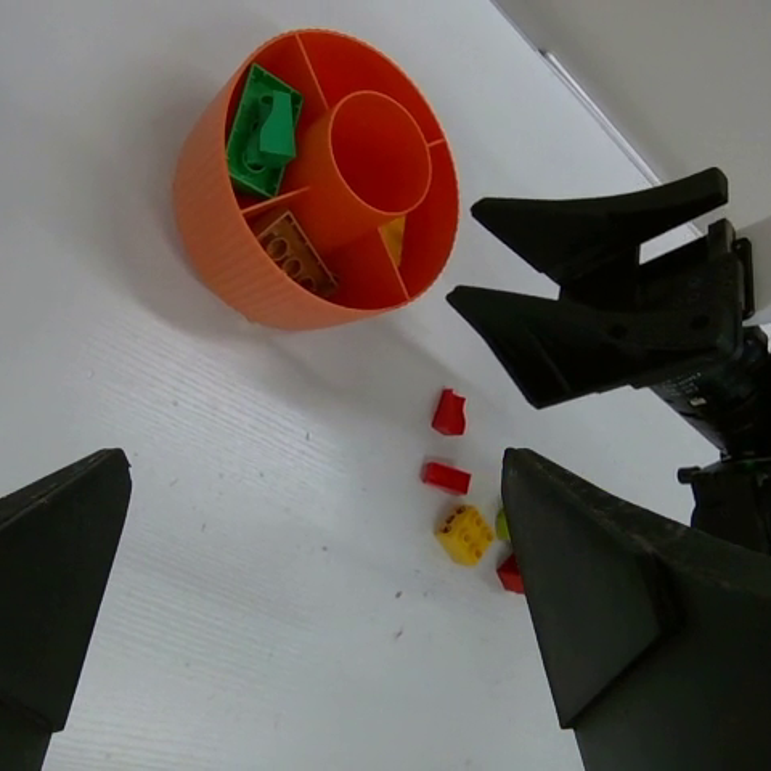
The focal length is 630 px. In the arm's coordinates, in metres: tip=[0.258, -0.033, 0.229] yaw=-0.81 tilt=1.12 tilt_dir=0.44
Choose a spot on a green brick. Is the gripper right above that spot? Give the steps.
Green brick: at (262, 130)
Going straight down, the gripper lands at: (98, 474)
Error right in the image ≈ 0.043 m
Error up in the image ≈ 0.157 m
Image right, in the arm's axes = (cos(yaw), sin(yaw)) = (cos(-0.81), sin(-0.81)) = (0.689, -0.724)
Image up, in the arm's axes = (-sin(yaw), cos(yaw)) = (0.724, 0.689)
Move = error right × image right + error up × image up = 0.043 × (0.689, -0.724) + 0.157 × (0.724, 0.689) = (0.143, 0.077) m
Target = tip + move = (0.258, -0.033) + (0.143, 0.077) = (0.401, 0.044) m
Length of the move = √(0.143² + 0.077²) = 0.162 m
Lined up (within 0.02 m)? 0.162 ≥ 0.02, so no
